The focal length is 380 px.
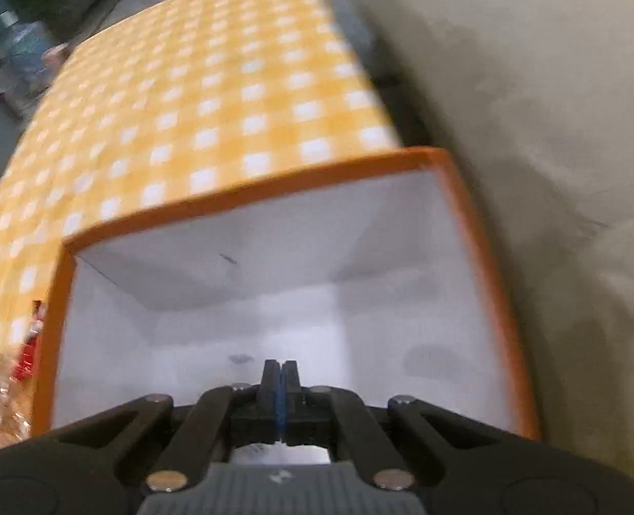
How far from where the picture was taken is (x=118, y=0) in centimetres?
247.6

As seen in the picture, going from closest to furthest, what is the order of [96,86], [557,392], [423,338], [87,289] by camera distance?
[87,289] < [423,338] < [557,392] < [96,86]

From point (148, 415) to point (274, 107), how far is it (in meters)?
0.36

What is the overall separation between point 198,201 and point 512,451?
163mm

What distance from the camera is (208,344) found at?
253 millimetres

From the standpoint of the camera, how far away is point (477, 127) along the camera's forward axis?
0.48 m

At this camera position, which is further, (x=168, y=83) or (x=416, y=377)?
(x=168, y=83)

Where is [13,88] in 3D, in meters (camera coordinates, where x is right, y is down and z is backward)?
(-1.907, -1.129, -1.727)

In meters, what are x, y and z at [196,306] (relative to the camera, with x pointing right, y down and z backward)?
(-0.082, 0.033, -0.254)

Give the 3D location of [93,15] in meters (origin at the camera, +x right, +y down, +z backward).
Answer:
(-1.814, -2.094, -2.387)

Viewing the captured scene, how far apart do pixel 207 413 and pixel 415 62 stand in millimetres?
703

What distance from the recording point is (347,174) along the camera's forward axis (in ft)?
0.56

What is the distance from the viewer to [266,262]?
0.22 metres

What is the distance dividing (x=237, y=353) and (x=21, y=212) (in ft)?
1.28

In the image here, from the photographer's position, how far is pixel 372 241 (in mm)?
209

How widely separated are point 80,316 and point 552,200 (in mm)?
427

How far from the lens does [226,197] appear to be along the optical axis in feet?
0.58

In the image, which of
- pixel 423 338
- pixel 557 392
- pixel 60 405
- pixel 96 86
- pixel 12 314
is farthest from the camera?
pixel 96 86

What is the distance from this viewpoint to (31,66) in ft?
5.75

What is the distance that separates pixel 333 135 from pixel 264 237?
0.18 m

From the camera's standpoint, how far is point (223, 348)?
250mm

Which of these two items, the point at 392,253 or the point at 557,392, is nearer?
the point at 392,253
